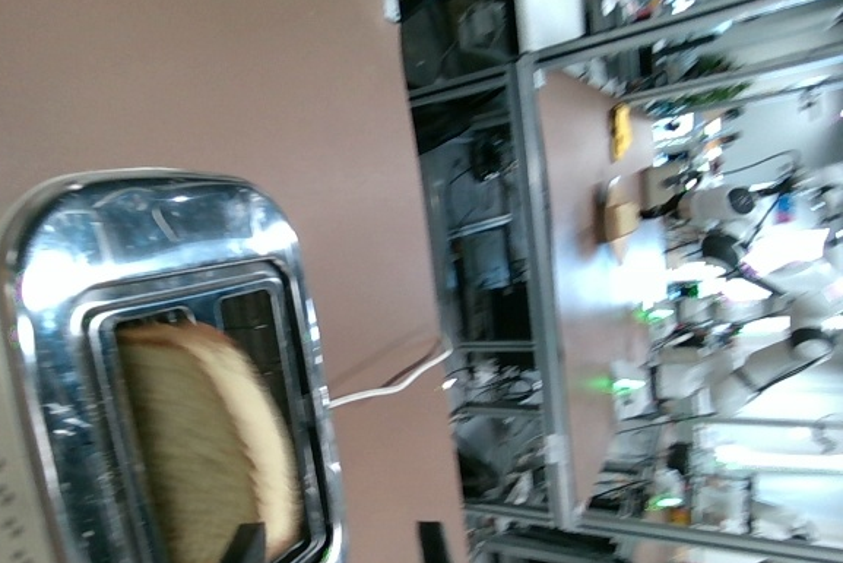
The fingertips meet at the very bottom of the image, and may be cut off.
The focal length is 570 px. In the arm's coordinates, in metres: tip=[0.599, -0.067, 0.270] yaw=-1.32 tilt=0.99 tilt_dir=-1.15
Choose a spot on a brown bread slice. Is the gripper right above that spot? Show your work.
Brown bread slice: pixel (208, 446)
Where the gripper would land: (149, 507)
Error right in the picture ≈ 0.012 m
Error up in the picture ≈ 0.024 m
Picture right, in the arm's axes = (cos(yaw), sin(yaw)) = (cos(-1.32), sin(-1.32)) = (0.248, -0.969)
Picture up, in the arm's axes = (-sin(yaw), cos(yaw)) = (0.969, 0.248)
Move = error right * picture right + error up * picture up = 0.012 * (0.248, -0.969) + 0.024 * (0.969, 0.248) = (0.026, -0.006) m
Target = tip + move = (0.599, -0.067) + (0.026, -0.006) = (0.625, -0.073) m
Length of the move = sqrt(0.026^2 + (-0.006)^2) = 0.027 m
Lined up (within 0.02 m)? 0.027 >= 0.02, so no
